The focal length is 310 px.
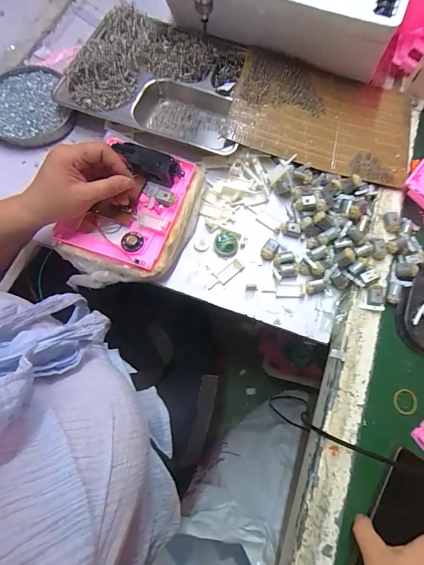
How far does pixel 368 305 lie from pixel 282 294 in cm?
11.8

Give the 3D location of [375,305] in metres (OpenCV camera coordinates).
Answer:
(0.224, 0.028, 0.390)

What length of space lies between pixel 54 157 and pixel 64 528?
325mm

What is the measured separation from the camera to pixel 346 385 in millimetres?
382

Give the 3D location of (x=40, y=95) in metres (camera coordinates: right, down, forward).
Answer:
(-0.261, -0.301, 0.513)

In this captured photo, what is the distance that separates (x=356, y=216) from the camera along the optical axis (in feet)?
1.328

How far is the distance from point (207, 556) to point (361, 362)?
652mm

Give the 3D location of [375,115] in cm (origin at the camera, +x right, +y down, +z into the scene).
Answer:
(27.5, -28.1, 45.7)

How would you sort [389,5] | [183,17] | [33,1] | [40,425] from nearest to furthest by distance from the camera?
1. [40,425]
2. [389,5]
3. [183,17]
4. [33,1]

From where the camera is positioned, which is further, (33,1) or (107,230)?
(33,1)

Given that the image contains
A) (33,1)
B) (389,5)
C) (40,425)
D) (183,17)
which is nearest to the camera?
(40,425)

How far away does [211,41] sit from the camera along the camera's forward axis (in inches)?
19.23

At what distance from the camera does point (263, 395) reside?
1030 millimetres

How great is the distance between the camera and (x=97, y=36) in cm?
47.7

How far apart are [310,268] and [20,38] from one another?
616 millimetres

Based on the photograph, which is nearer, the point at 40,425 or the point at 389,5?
the point at 40,425

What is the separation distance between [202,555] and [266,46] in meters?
1.047

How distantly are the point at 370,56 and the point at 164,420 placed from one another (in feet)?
1.948

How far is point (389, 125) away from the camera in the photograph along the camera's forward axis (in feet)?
1.486

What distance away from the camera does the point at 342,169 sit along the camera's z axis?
434 mm

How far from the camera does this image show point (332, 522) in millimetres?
353

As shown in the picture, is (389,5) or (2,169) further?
(2,169)

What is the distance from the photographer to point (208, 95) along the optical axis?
1.564 ft
